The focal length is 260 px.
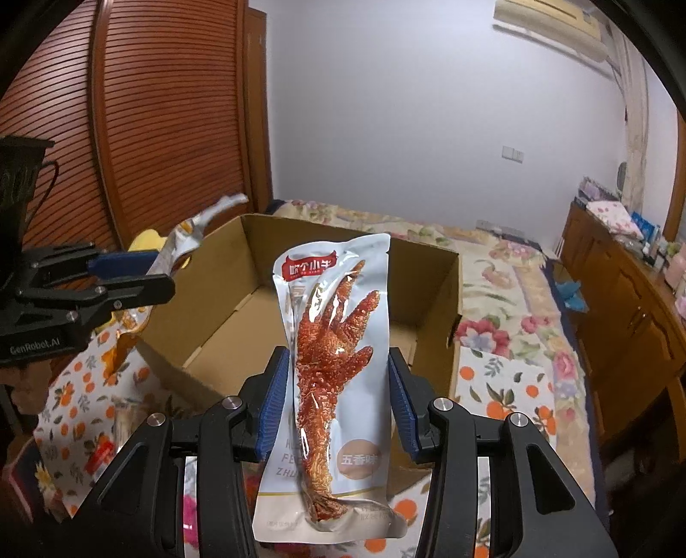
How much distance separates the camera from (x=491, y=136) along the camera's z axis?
1383mm

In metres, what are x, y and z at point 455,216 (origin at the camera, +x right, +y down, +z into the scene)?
(0.912, -0.524, 1.840)

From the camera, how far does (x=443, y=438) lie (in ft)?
0.204

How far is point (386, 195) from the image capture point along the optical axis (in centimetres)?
196.0

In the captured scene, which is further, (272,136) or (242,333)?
(272,136)

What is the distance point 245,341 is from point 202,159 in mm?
907

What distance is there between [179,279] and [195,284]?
27 millimetres

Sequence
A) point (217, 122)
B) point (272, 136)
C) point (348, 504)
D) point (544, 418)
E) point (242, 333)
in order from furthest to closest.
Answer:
point (272, 136) > point (217, 122) > point (242, 333) > point (544, 418) > point (348, 504)

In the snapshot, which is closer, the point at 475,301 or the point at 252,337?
the point at 252,337

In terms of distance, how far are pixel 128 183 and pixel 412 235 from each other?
45.79 inches

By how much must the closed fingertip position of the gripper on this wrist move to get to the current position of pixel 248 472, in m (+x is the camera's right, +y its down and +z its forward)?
(-0.084, 0.140, 0.063)

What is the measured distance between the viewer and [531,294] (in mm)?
821

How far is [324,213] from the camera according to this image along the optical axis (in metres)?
1.302

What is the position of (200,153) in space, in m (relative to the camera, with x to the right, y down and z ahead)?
(-0.545, -0.522, 0.864)

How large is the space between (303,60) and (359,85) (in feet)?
1.717

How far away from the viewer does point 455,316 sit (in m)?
0.200

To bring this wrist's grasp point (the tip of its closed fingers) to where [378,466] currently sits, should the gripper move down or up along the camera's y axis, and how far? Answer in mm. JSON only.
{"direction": "down", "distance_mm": 40}

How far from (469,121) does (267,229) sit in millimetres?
1777

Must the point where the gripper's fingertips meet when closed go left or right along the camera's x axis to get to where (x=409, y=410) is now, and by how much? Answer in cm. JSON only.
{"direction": "right", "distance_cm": 2.2}

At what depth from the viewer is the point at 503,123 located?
129.2cm

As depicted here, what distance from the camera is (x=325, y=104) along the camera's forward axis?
1.686 m

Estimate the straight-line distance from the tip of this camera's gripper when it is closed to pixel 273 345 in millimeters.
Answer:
214

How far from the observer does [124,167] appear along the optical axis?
0.572 metres

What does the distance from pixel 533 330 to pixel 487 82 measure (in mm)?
1620

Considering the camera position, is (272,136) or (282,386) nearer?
(282,386)

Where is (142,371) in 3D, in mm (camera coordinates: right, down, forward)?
(-262, 117, 273)

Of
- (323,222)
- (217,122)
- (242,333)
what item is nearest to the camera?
(242,333)
